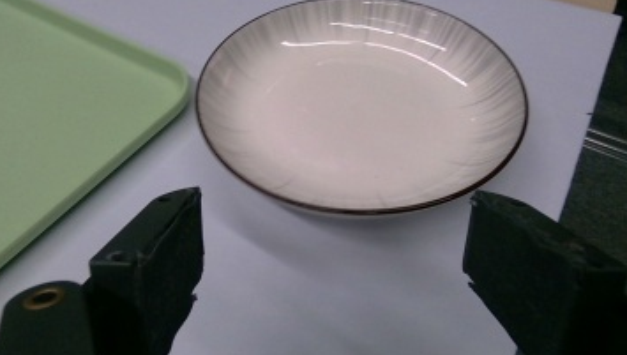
The surface at 615,218 — depth? -> 954 mm
Q: distance between the surface at 551,299 and the surface at 615,218? -> 1119 mm
Guess how far the surface at 551,299 is from the lens. -> 72 mm
Which is further into the scene, the surface at 322,16 or the surface at 89,234? -> The surface at 322,16
Can you tell me whether the surface at 223,18 or the surface at 606,165 is closer to the camera? -> The surface at 223,18
What's the camera depth reading for the surface at 105,225? -> 198 mm
